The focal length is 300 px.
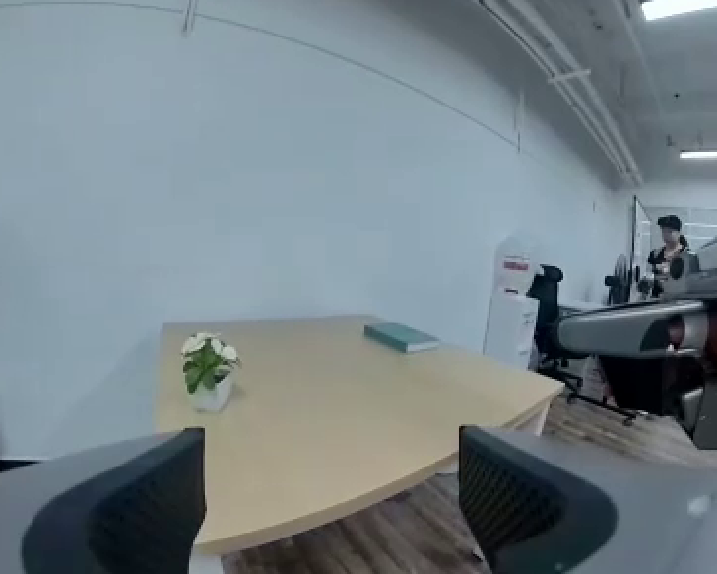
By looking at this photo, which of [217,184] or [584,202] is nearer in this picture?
[217,184]

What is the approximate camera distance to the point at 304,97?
1.241 metres

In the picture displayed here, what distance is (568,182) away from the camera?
3.021 m

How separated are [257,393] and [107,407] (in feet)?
3.008

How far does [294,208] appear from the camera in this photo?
128.9 cm

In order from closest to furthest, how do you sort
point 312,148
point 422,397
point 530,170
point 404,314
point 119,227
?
point 422,397
point 119,227
point 312,148
point 404,314
point 530,170

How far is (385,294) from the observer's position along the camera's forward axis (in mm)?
1642

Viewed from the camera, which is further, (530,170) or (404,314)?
(530,170)

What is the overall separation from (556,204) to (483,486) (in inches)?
141.25

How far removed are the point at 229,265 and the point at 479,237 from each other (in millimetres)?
1707

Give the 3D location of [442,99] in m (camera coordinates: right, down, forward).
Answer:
(0.559, -1.210, 1.740)

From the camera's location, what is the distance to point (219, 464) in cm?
35.1

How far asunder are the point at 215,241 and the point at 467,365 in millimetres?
1036

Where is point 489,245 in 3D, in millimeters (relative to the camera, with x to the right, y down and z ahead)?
(989, -312, 2169)

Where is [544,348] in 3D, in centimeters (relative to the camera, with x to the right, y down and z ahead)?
(165.1, 52.8, 241.2)

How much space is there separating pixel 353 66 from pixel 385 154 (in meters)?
0.503

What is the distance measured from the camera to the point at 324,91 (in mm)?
1292

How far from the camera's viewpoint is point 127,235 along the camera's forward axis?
92.0cm

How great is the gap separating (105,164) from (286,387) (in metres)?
1.053

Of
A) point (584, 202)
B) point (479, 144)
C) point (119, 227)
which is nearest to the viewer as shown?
point (119, 227)

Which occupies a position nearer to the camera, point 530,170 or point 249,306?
point 249,306

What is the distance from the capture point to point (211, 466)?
0.343m

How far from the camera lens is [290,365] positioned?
2.476 ft
